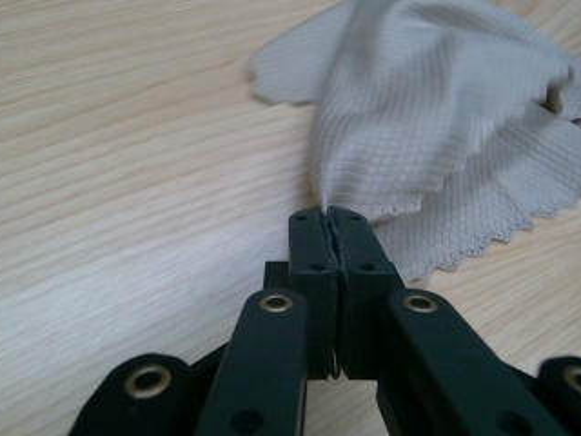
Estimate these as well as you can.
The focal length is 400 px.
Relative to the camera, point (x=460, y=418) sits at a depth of 1.9 in.
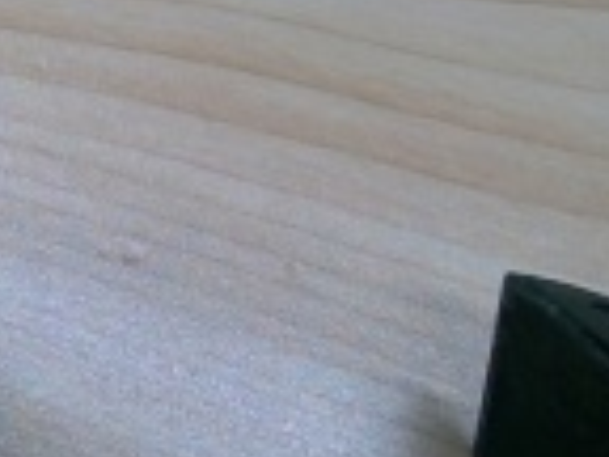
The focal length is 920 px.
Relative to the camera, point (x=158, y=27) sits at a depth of 5.4 in.
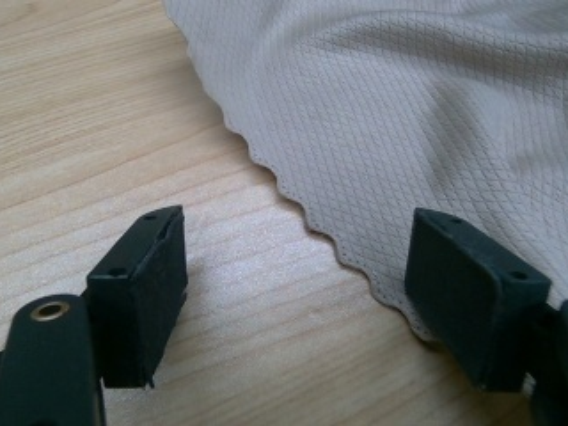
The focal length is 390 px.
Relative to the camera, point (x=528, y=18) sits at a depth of 6.7 in.
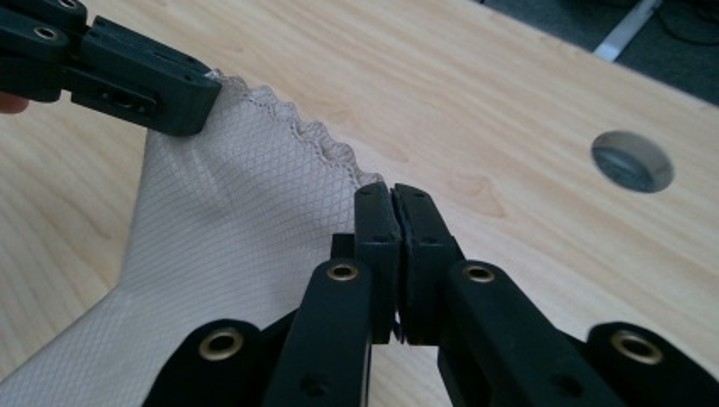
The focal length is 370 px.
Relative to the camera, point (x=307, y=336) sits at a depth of 2.2 in.
